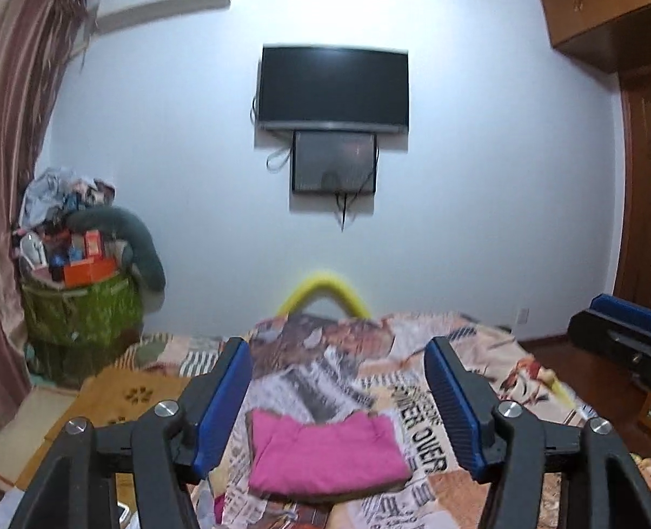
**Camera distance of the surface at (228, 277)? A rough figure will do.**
167 centimetres

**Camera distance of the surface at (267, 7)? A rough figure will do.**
137 centimetres

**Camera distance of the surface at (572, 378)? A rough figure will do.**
151 centimetres

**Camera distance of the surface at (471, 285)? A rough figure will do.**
177 centimetres

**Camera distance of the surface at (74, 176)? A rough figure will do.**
136 centimetres

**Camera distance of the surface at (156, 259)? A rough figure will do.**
154 centimetres

